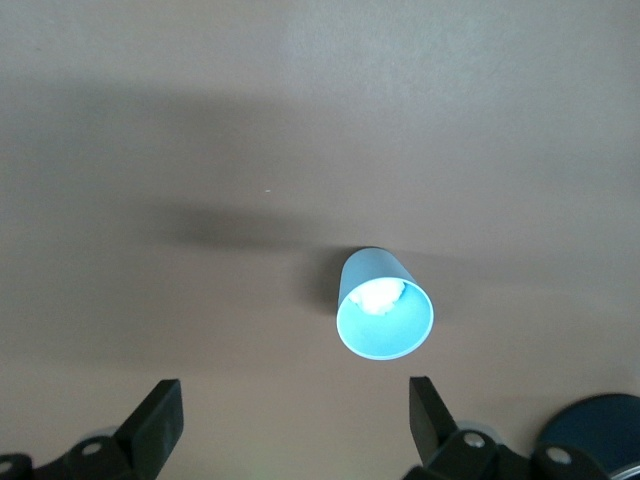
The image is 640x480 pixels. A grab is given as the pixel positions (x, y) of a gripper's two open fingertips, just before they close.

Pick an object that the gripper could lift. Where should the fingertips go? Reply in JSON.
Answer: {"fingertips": [[355, 241], [377, 289]]}

